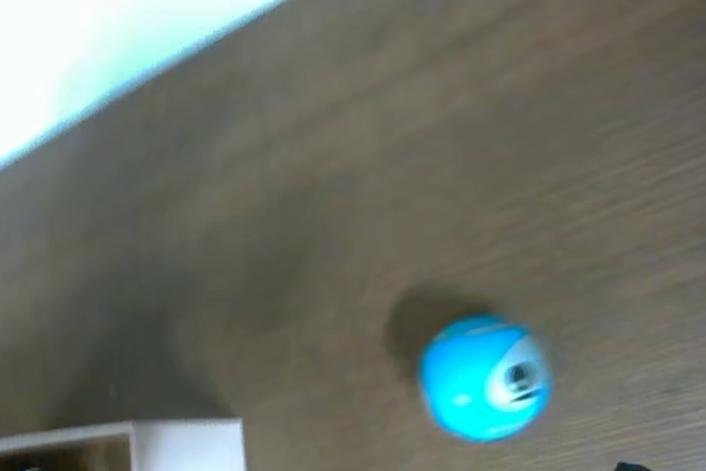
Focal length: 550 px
Query: Measure the straight-line distance from the box at 173,461 to the blue ball at 485,371. Use millimetres. A rough figure will do.
Result: 159
Query: How far does the box at 173,461 lie from the point of view of this shot, in millimetres? A rough figure will do.
Result: 273
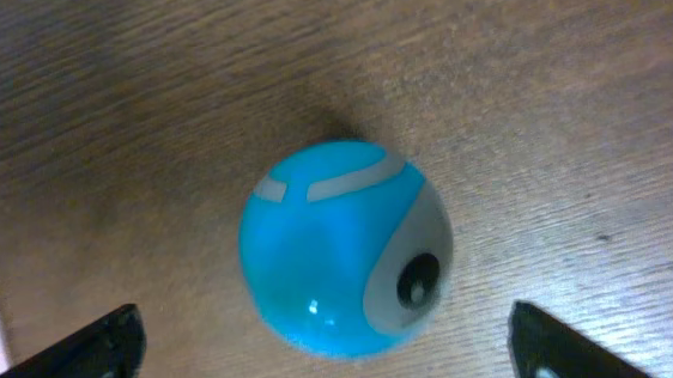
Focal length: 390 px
Query: How far does the blue ball at 347,238 lie from the point of view of this shot, in millimetres? A rough figure will do.
Result: 84
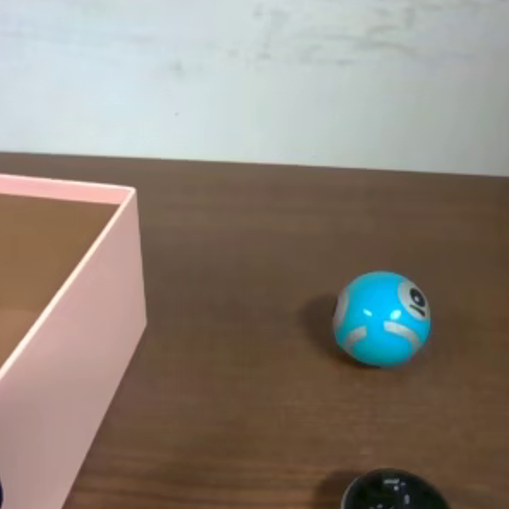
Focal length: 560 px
Query: How far does the blue ball at 383,312 lie from the point of view of this shot, in millimetres? A rough figure will do.
Result: 326
